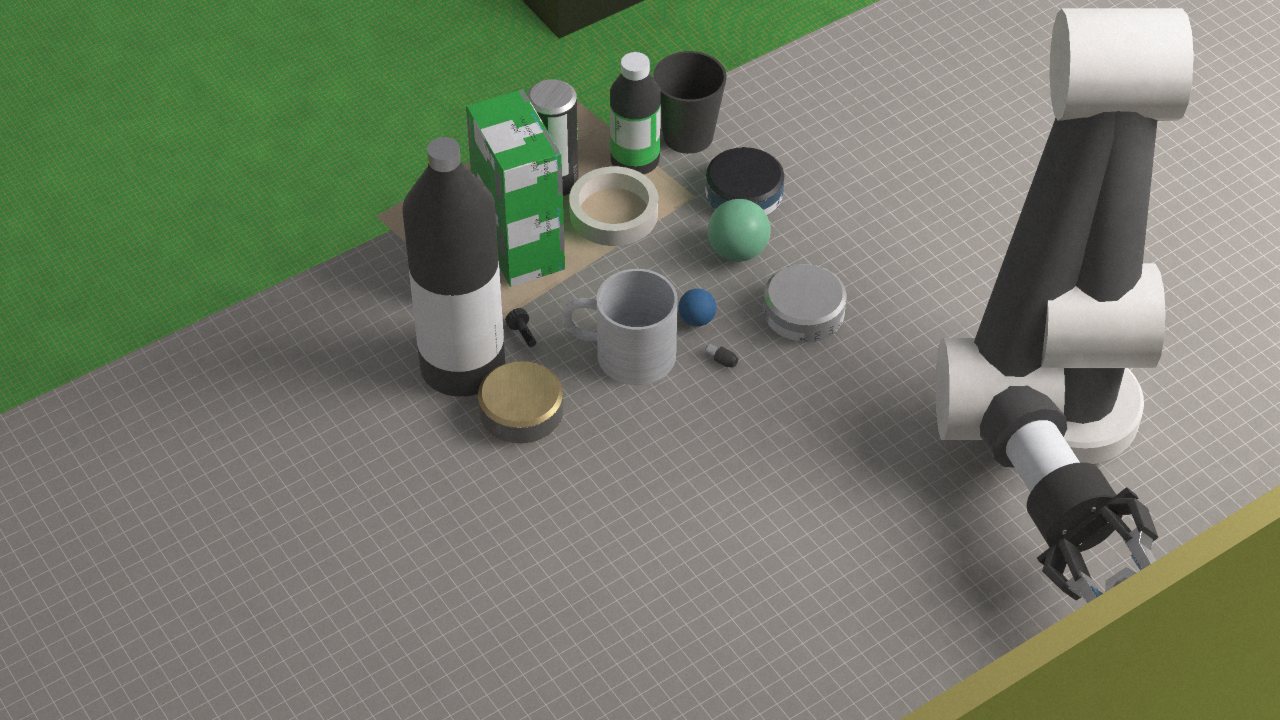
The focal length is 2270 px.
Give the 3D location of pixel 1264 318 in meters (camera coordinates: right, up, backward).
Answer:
(0.654, 0.043, -2.382)

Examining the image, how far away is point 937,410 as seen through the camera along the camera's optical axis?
88.62 inches

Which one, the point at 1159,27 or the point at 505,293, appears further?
the point at 505,293

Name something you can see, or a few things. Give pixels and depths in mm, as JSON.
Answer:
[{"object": "bottle", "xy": [454, 273], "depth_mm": 2168}]

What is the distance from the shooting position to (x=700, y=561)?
2.182 metres

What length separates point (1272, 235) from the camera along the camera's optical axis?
245.8 cm

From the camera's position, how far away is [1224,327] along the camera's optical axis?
2.374 m

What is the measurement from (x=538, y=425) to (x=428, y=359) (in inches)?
5.26

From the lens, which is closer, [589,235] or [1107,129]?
[1107,129]

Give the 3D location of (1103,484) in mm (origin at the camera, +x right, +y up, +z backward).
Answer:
(425, -114, -2083)

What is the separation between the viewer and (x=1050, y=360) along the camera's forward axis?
2156 mm

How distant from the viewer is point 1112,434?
2.238m

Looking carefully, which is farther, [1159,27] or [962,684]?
[1159,27]

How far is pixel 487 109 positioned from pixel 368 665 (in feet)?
1.941

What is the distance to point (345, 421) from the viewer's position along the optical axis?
2290 mm

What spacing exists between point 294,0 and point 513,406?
1752 mm

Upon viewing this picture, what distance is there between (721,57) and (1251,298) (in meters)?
1.492

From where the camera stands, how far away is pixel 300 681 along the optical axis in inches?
82.47
